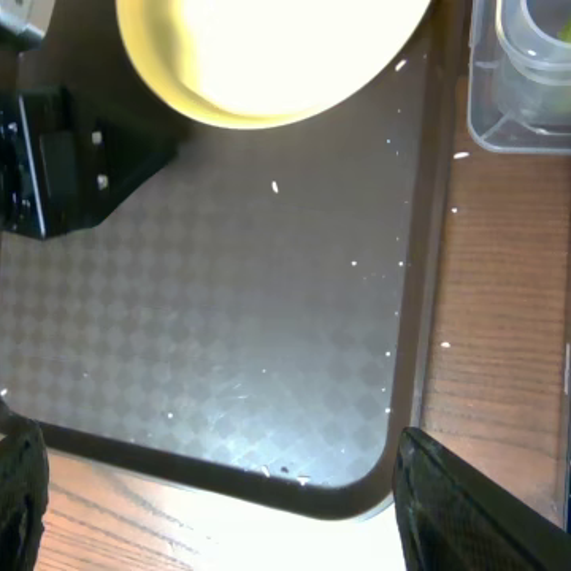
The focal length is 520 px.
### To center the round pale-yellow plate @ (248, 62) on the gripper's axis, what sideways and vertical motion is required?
To center the round pale-yellow plate @ (248, 62) on the tool axis, the gripper moves 1.8 cm right and 6.4 cm up.

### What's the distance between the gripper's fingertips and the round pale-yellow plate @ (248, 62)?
The distance separating the round pale-yellow plate from the fingertips is 26.4 cm.

